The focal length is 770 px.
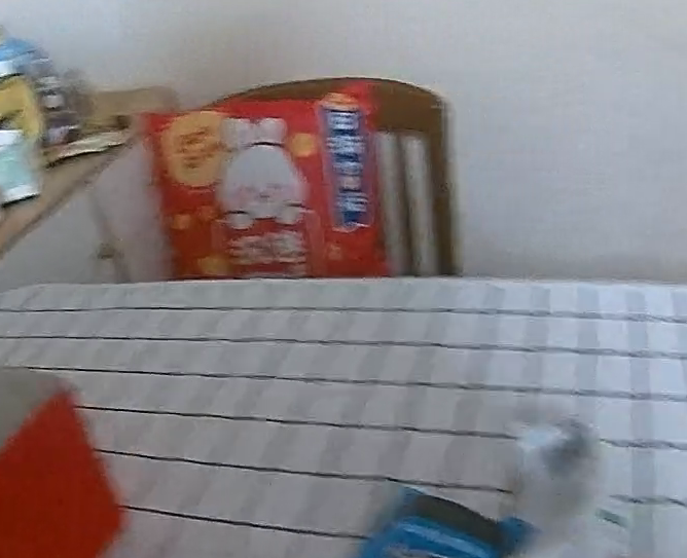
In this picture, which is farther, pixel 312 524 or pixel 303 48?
pixel 303 48

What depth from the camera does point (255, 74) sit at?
47.67 inches

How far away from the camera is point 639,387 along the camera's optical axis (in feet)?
1.55

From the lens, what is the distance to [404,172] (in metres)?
1.16

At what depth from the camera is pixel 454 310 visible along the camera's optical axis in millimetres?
584

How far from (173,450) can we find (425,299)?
0.23 m

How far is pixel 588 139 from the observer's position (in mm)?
1135

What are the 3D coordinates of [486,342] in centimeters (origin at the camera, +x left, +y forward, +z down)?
(-10.3, 54.0, 4.3)

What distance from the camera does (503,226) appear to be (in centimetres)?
123.7

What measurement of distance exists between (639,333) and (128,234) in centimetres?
78.1

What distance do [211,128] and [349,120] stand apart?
0.673ft

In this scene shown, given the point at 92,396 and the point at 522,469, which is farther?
the point at 92,396

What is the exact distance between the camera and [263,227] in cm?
113.5

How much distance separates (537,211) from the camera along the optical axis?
1.21m

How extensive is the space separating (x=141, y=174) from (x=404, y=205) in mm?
403

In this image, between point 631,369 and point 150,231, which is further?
point 150,231

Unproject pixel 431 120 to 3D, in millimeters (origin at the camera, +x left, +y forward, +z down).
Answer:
(-129, 1089, -229)

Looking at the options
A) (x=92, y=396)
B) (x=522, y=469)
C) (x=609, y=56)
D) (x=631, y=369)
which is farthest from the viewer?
(x=609, y=56)

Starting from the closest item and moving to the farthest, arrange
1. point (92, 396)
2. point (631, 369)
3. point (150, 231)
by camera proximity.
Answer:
point (631, 369)
point (92, 396)
point (150, 231)

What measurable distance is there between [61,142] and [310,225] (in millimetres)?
414

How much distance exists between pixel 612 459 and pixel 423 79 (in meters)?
0.84

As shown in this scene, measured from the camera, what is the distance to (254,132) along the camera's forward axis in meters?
1.12

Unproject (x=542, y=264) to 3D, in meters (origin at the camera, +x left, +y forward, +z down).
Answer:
(-0.331, 1.248, -0.031)
